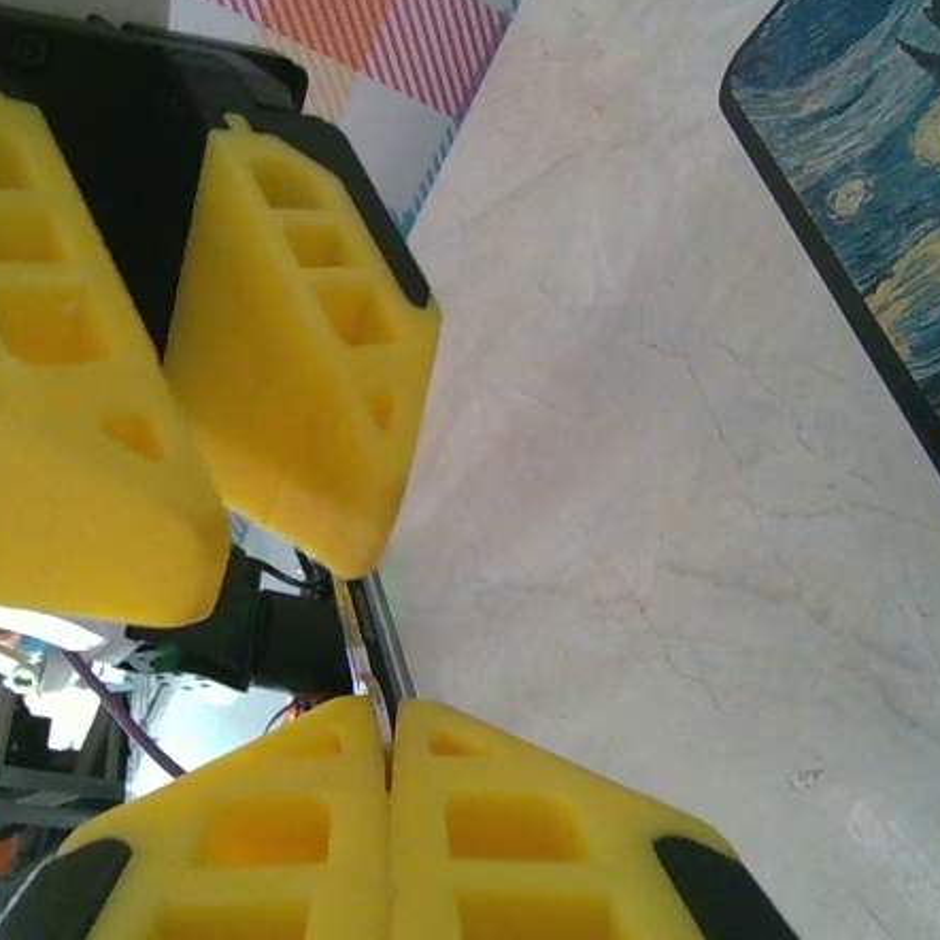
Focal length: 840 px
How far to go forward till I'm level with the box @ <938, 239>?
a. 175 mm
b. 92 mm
b

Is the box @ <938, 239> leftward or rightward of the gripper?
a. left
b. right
b

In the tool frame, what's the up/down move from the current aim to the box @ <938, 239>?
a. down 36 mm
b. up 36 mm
b

